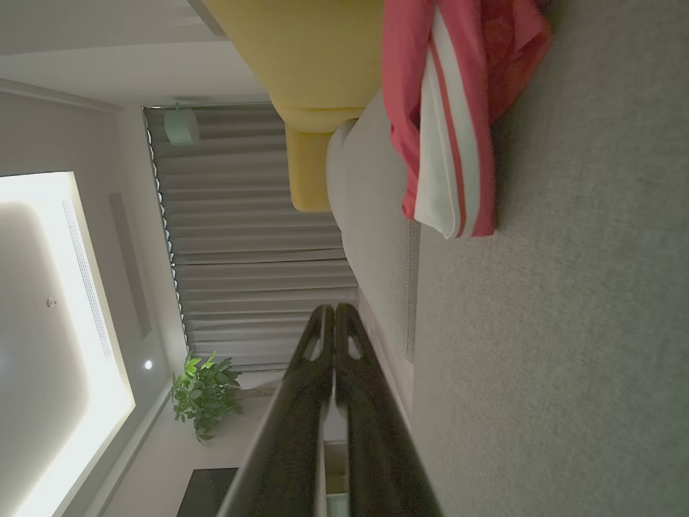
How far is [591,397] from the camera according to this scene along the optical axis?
141 mm

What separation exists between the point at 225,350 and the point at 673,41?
4442 mm

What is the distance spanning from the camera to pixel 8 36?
1483mm

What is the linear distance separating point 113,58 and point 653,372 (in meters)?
2.277

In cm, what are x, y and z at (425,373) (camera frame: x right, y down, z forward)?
(8.2, 11.7, 35.3)

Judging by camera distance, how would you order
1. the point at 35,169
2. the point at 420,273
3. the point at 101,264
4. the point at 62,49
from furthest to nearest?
the point at 101,264 → the point at 35,169 → the point at 62,49 → the point at 420,273

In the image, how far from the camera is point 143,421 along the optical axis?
10.881ft

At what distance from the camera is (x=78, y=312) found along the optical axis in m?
2.524

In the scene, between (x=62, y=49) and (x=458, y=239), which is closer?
(x=458, y=239)

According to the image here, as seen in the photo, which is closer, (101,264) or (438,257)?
(438,257)

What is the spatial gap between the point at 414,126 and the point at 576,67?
0.264 feet

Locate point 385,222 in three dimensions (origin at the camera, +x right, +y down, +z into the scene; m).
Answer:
(0.074, -0.064, 0.657)

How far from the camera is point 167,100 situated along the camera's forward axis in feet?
9.962

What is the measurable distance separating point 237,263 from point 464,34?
12.640ft

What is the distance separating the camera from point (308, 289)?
13.015 ft

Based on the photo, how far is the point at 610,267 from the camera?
0.440 ft

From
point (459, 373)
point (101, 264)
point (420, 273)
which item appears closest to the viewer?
point (459, 373)

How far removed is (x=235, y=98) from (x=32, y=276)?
79.93 inches

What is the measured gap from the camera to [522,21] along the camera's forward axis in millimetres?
155

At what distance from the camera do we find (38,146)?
2.349 meters

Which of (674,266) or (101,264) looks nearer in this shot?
(674,266)

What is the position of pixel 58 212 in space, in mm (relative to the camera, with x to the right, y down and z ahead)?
(-2009, -324, 2402)

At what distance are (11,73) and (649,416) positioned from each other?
271.5 centimetres
